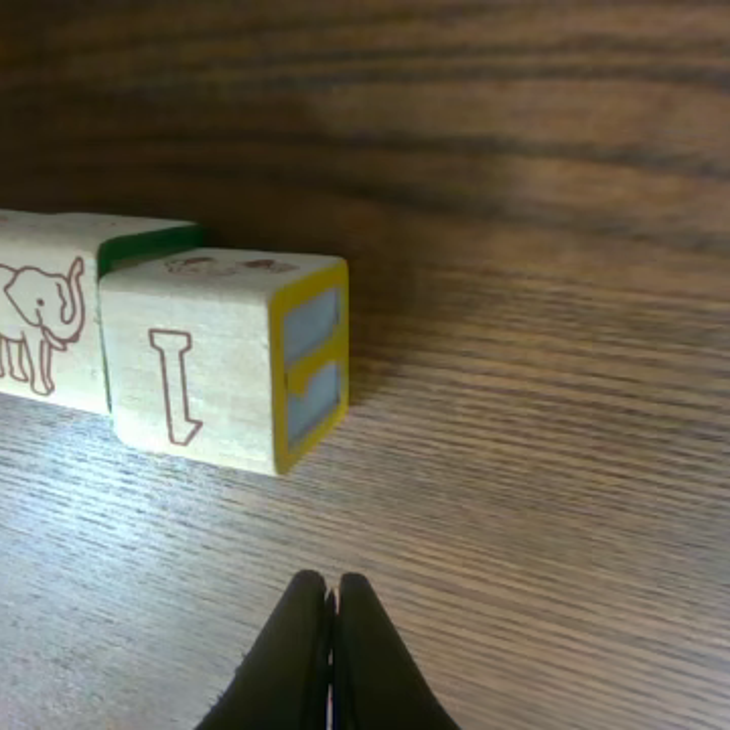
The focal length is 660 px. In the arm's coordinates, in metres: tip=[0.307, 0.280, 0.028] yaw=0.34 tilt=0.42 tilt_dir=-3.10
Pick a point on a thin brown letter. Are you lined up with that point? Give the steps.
Thin brown letter: at (175, 380)
Going straight down, the gripper lands at: (401, 490)
Error right in the image ~ -0.027 m
Error up in the image ~ 0.029 m
Image right, in the arm's axes = (cos(yaw), sin(yaw)) = (cos(0.34), sin(0.34)) = (0.943, 0.333)
Image up, in the arm's axes = (-sin(yaw), cos(yaw)) = (-0.333, 0.943)
Move = error right * image right + error up * image up = -0.027 * (0.943, 0.333) + 0.029 * (-0.333, 0.943) = (-0.035, 0.018) m
Target = tip + move = (0.307, 0.280) + (-0.035, 0.018) = (0.272, 0.298) m
Length of the move = sqrt((-0.035)**2 + 0.018**2) = 0.039 m
Lined up (within 0.02 m)? 0.039 >= 0.02, so no
